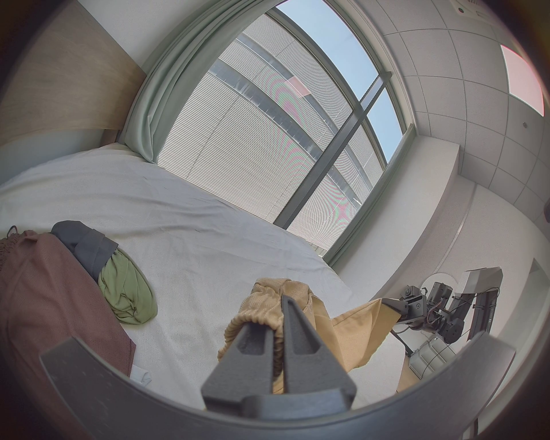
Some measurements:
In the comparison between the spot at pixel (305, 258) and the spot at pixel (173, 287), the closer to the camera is the spot at pixel (173, 287).
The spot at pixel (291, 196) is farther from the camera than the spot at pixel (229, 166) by 0.433 meters.
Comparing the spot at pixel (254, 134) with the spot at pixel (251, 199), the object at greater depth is the spot at pixel (251, 199).
